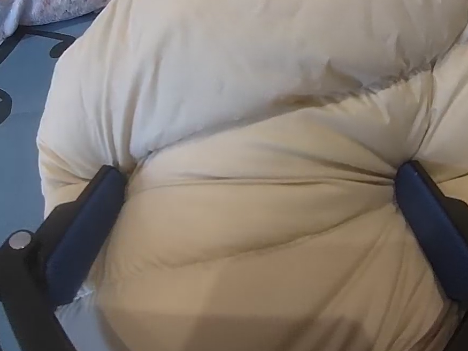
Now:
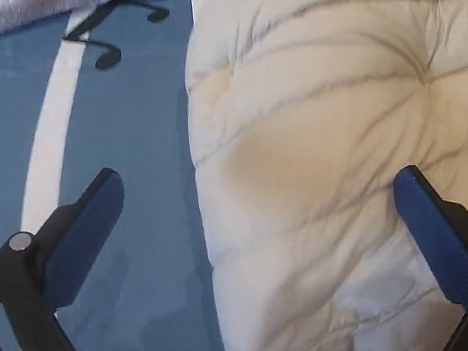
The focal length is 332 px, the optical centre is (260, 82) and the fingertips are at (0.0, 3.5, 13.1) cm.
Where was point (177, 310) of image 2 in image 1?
out of view
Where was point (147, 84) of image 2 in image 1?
[28, 150]
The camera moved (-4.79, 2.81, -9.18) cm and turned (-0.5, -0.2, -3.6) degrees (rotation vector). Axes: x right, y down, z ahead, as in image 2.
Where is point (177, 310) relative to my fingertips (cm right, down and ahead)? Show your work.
Match in image 1: out of view, so can't triangulate
Estimated depth: about 14.1 cm
Right of the camera: about -4.4 cm
Down from the camera: about 12.0 cm
From the fingertips = (right, down, depth) - fingertips = (-4.4, 12.0, 14.1) - (0.0, 3.5, 13.1) = (-4.4, 8.5, 1.0) cm
Is that point where the fingertips would close? no
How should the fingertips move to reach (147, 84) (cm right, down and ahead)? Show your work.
Match in image 1: (28, 150)
Lens distortion: too large to triangulate
Estimated depth: about 24.8 cm
Right of the camera: about -8.8 cm
Down from the camera: about 0.2 cm
From the fingertips = (right, down, depth) - fingertips = (-8.8, 0.2, 24.8) - (0.0, 3.5, 13.1) = (-8.8, -3.3, 11.7) cm
Is that point where the fingertips would close? no
